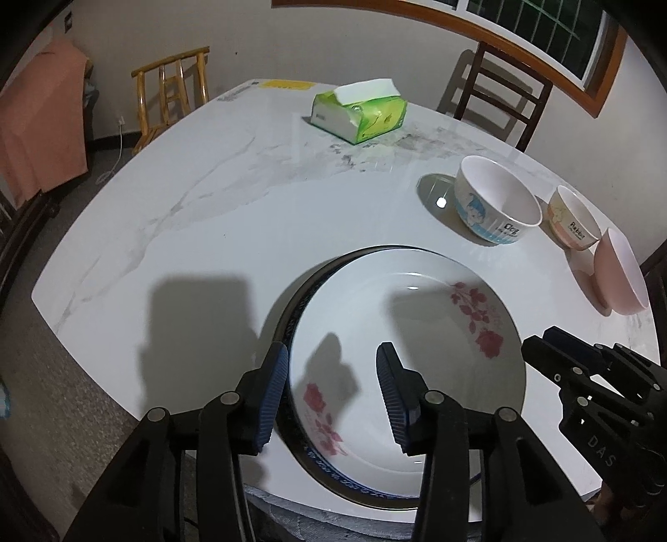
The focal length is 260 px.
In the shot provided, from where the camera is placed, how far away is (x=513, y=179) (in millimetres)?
250

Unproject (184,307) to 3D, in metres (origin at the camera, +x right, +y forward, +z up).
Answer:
(-0.127, 0.193, -0.021)

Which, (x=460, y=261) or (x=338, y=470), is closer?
(x=338, y=470)

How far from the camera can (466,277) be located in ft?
0.614

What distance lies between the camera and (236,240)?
23.2 centimetres

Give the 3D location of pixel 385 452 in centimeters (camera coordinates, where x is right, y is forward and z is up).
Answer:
(3.5, 13.8, -11.0)

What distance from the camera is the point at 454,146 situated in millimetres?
381

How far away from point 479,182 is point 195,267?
13.41 inches

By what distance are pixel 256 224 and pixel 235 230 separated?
0.022 meters

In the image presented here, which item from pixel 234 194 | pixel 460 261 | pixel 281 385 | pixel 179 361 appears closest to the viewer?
pixel 281 385

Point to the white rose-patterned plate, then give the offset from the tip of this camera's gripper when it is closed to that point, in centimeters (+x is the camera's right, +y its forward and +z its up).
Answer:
(411, 355), offset (6.0, 5.2, -1.9)

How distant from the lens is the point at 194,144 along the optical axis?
0.323 meters

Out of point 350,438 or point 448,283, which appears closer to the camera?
point 350,438

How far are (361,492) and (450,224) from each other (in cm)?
27.5

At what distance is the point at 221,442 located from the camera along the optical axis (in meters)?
0.057

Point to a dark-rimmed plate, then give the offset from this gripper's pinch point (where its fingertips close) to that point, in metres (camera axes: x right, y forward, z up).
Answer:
(292, 309), offset (-0.026, 0.036, 0.018)

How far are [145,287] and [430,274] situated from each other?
25.6 cm

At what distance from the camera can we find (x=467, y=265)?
24.2cm

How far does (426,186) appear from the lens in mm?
302

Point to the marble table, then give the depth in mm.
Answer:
[217, 217], 245 mm
